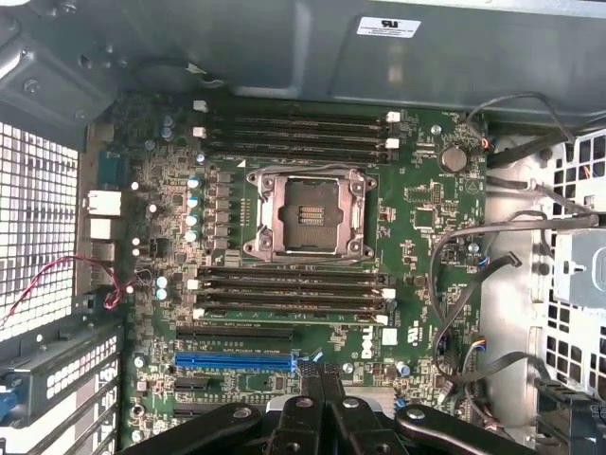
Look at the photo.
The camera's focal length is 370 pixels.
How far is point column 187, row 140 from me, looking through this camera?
I'd estimate 29.7 centimetres.
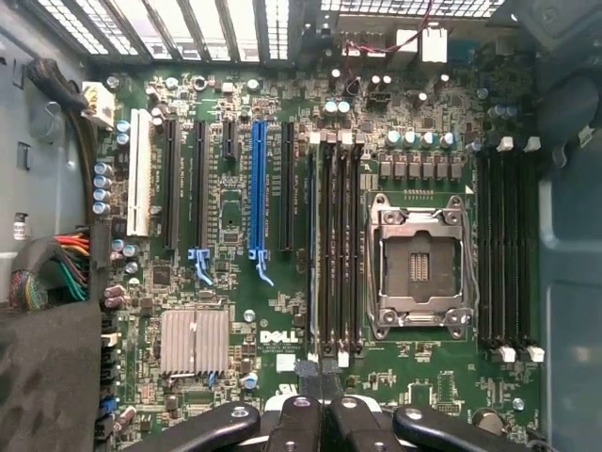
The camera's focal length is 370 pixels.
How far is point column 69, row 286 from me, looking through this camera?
I'd estimate 22.9 centimetres.
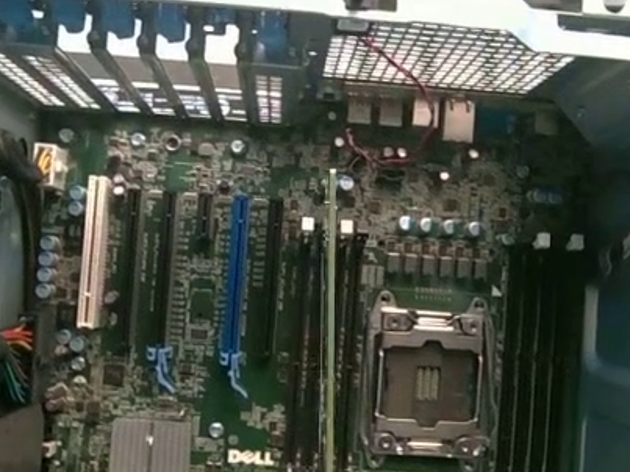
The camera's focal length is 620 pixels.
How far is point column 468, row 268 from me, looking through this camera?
I'd estimate 36.5 centimetres.
